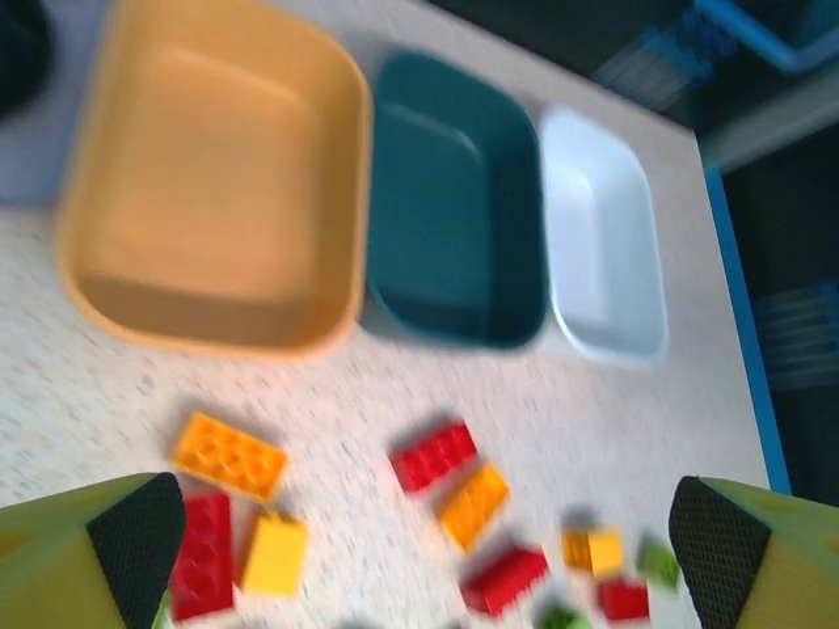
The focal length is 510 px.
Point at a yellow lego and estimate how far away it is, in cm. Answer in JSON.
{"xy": [216, 452], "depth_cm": 29.9}
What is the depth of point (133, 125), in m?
0.335
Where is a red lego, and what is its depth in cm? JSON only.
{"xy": [514, 573], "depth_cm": 37.5}
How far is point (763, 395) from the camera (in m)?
0.693
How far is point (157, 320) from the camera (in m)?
0.318
